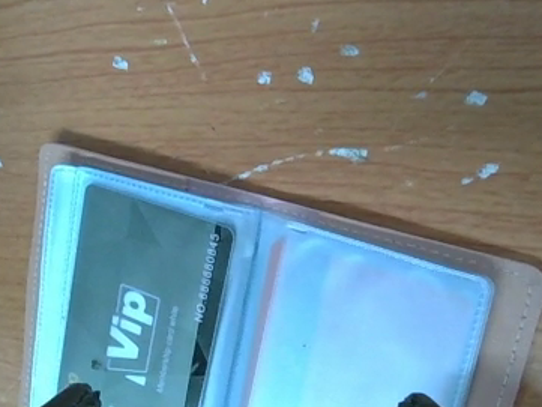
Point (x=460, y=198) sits 0.149m from the camera.
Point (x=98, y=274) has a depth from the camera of 0.185m.
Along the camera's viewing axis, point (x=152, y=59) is 0.183m out.
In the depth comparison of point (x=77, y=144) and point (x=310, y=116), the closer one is point (x=310, y=116).
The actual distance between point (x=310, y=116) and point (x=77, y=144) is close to 0.085m.
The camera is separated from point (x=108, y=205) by 0.180m.
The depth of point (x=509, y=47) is 0.142m.
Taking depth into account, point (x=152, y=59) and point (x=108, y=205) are 0.047m apart.
